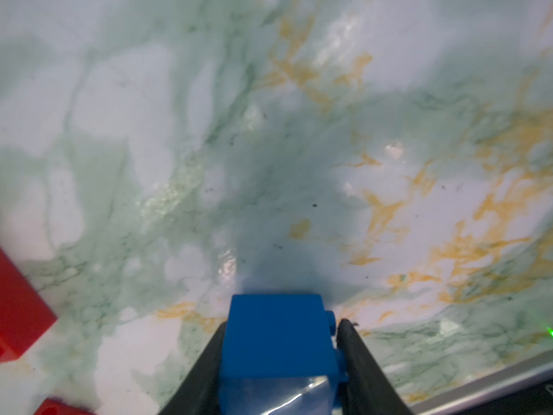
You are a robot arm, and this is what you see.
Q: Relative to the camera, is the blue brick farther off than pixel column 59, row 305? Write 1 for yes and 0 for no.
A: 0
